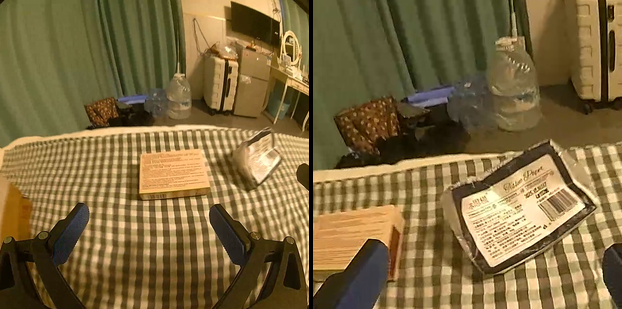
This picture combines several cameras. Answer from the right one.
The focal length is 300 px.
### Could you tell me the width of the tissue paper pack at <522, 208> (cm)?
roughly 8.3 cm

### Compute the depth of the tissue paper pack at <522, 208> in camera coordinates. (in cm)
roughly 26.2 cm

